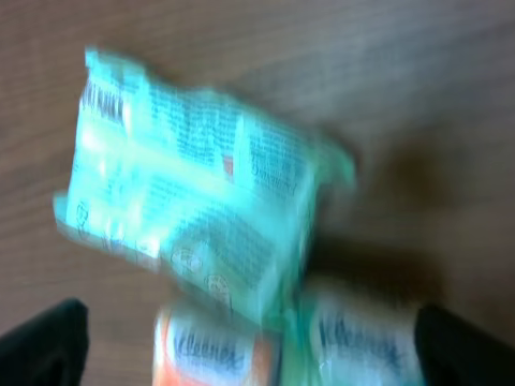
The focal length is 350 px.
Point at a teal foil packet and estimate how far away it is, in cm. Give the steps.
Pixel: (200, 176)
Endpoints: (77, 132), (308, 239)
Apparent size = sqrt((308 - 77)**2 + (239 - 132)**2) = 255 px
Physical size ~ 10.4 cm
Depth = focal length * physical size / apparent size = 350 * 10.4 / 255 = 14.3 cm
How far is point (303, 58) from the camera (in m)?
0.13
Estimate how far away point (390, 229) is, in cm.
13.5
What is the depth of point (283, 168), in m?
0.13
